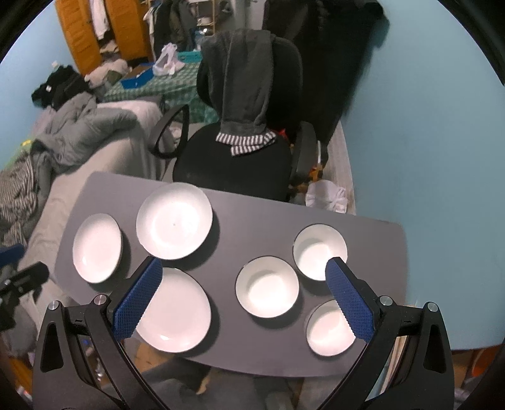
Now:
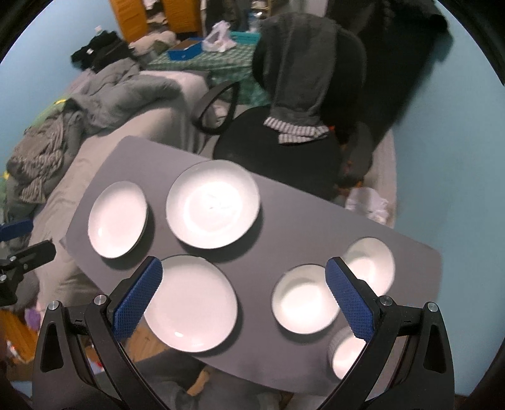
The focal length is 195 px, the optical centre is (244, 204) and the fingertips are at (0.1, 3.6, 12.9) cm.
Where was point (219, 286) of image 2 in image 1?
[191, 290]
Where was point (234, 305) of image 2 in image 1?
[207, 304]
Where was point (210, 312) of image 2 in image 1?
[188, 313]
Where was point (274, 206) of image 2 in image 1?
[229, 214]
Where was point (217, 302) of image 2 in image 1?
[192, 304]
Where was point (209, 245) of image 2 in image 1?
[176, 256]
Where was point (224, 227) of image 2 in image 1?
[187, 238]
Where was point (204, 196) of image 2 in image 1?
[167, 216]
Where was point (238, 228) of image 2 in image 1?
[198, 237]
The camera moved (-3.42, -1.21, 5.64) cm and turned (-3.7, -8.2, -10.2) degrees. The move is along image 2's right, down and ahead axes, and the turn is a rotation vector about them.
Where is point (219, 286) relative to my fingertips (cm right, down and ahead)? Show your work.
Same point in image 1: (191, 290)
Lens distortion: too large to triangulate
Estimated depth ≈ 29.6 cm
Right of the camera ≈ -4.1 cm
Down from the camera ≈ 13.3 cm
From the fingertips = (right, down, depth) - fingertips = (-4.1, 13.3, 29.6) - (0.1, 3.6, 12.9) = (-4.2, 9.7, 16.7) cm
Between the fingers? no
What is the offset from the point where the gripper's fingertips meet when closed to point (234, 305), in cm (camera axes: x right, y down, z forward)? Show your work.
Same point in image 1: (207, 304)
Lens distortion: large, but it has little effect on this depth
With the camera's turn undone = (207, 304) rotated by (3.7, 8.2, 10.2) degrees = (221, 281)
Disparity in y = 281 - 305 = -24 px
Pixels from centre = 281 - 204 = 77 px
Depth = (focal length · move down - pixels from centre · move ahead) / disparity = (195 · (-1.21) - 77 · 5.64) / (-24) = (-235.95 - 434.28) / (-24) = -670.23 / (-24) = 27.9 cm
Right of the camera ≈ -1.6 cm
Down from the camera ≈ 15.9 cm
From the fingertips = (right, down, depth) - fingertips = (-1.6, 15.9, 27.9) - (0.1, 3.6, 12.9) = (-1.7, 12.3, 15.0) cm
Between the fingers? no
